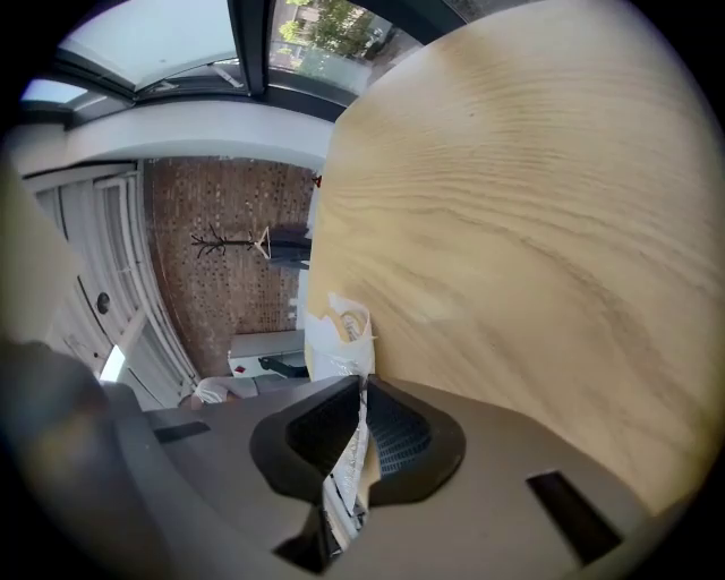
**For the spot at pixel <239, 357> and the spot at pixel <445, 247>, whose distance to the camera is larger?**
The spot at pixel <239, 357>

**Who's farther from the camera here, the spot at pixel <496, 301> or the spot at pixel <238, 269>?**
The spot at pixel <238, 269>

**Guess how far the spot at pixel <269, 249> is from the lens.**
188 centimeters

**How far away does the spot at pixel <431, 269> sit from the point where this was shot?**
10 centimeters

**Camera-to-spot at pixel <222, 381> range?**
111 centimeters

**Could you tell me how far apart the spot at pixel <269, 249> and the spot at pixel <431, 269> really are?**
219 centimeters

